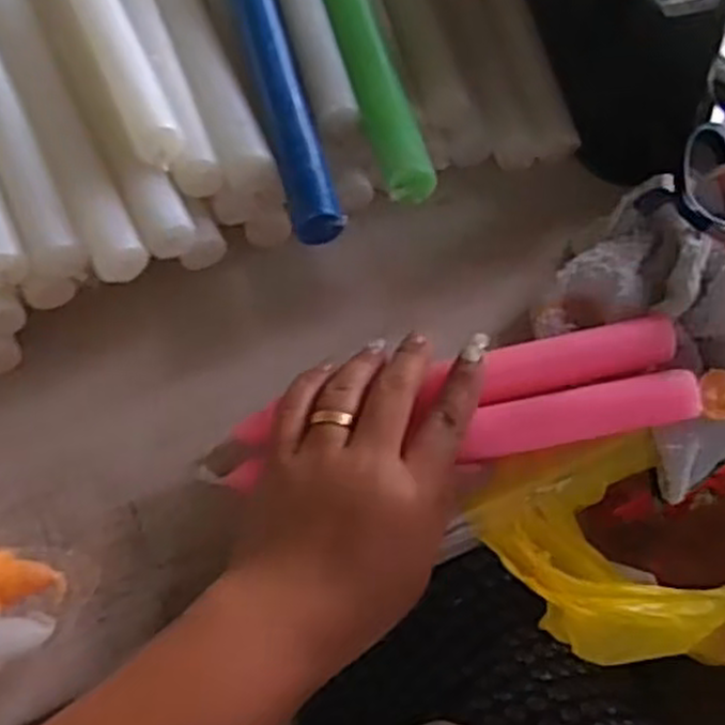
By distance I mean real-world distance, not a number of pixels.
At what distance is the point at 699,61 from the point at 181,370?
28.5cm

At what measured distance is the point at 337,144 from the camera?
0.418m

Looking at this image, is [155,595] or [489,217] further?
[489,217]

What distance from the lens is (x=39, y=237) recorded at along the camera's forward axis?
371mm

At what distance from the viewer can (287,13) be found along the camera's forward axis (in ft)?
1.416

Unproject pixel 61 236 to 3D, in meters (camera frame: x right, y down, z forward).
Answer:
(-0.128, -0.053, 0.373)

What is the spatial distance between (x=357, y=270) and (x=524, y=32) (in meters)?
0.167

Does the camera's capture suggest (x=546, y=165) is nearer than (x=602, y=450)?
No

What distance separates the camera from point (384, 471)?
12.66 inches

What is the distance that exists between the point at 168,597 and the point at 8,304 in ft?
0.484

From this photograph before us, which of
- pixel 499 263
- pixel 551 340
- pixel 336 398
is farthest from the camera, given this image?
pixel 499 263

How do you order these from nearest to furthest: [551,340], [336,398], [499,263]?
[336,398] < [551,340] < [499,263]

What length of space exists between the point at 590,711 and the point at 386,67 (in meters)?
0.361

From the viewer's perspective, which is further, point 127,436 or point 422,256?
point 422,256

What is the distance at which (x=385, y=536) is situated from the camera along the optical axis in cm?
31.8

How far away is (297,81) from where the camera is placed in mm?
411

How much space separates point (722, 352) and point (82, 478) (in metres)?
0.296

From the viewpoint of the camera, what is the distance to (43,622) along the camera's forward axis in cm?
33.9

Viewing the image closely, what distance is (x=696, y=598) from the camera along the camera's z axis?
15.98 inches

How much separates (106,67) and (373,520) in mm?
246

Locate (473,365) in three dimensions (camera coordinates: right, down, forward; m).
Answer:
(0.048, 0.002, 0.360)

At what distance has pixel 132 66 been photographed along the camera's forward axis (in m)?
0.401

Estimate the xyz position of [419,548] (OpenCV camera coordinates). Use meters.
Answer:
(0.023, 0.074, 0.326)
